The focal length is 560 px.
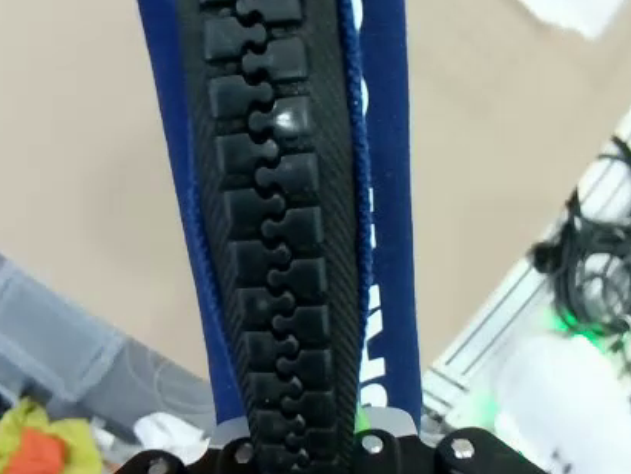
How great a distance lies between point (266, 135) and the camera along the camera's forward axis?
0.069 metres

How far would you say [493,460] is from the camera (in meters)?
0.102

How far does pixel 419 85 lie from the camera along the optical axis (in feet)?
1.376

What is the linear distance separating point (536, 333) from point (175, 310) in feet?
1.469

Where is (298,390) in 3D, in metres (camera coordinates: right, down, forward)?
(-0.002, 0.023, 0.083)

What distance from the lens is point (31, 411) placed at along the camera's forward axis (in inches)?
54.19

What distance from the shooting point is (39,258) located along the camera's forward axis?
1.426 feet

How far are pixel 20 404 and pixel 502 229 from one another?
4.662 feet

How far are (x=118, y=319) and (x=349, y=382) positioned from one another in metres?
0.416

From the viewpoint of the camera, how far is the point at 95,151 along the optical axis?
0.411 m

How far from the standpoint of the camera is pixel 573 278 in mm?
614

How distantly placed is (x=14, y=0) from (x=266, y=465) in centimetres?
41.7

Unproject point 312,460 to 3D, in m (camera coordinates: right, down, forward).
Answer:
(0.000, 0.038, 0.089)

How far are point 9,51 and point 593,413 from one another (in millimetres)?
655

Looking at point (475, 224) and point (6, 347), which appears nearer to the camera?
point (475, 224)

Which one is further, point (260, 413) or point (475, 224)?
point (475, 224)

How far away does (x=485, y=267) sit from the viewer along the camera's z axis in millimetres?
477

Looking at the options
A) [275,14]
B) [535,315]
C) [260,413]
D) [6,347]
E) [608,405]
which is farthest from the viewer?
[6,347]

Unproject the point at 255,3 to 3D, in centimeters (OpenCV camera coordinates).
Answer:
(-0.7, -2.9, 6.4)

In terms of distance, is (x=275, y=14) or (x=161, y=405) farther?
(x=161, y=405)

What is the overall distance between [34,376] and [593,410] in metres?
1.437

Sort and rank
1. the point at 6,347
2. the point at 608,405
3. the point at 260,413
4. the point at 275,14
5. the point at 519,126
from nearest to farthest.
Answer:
the point at 275,14 < the point at 260,413 < the point at 519,126 < the point at 608,405 < the point at 6,347

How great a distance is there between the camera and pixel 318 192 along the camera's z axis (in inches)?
2.85
